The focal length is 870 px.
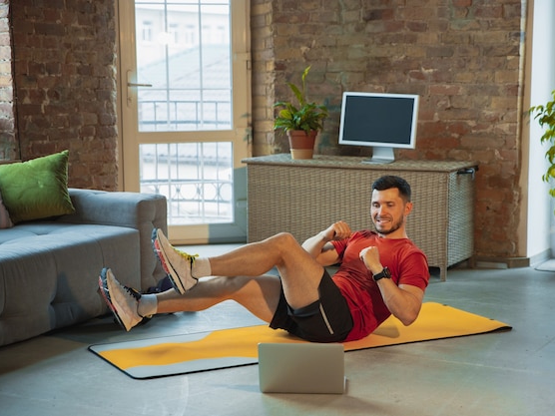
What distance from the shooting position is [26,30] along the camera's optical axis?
5546 mm

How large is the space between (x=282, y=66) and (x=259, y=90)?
31cm

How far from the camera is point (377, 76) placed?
5864mm

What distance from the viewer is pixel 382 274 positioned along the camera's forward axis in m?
3.45

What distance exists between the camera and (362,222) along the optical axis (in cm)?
542

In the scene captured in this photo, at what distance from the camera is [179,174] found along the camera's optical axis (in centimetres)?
630

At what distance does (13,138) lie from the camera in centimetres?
554

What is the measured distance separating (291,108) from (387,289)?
8.58ft

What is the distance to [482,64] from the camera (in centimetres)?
554

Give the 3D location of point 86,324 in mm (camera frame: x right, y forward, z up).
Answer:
(-927, 4226, -567)

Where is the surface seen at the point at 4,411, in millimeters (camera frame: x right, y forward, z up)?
(-959, 3062, -715)

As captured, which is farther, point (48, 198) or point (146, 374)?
point (48, 198)

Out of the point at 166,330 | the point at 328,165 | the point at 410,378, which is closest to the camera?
the point at 410,378

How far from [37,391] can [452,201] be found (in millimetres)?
2884

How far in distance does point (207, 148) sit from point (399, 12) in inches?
66.4

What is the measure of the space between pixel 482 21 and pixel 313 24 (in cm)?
116

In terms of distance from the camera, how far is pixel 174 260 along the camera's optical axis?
3.40 metres

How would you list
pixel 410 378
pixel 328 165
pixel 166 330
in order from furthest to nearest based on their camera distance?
1. pixel 328 165
2. pixel 166 330
3. pixel 410 378

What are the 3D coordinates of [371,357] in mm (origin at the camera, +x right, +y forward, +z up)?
(398, 3664, -632)

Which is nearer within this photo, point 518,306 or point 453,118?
point 518,306

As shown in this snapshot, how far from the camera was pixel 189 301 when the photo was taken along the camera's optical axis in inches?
144

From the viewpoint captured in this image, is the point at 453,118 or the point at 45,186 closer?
the point at 45,186

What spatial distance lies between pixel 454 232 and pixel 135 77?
2468 mm
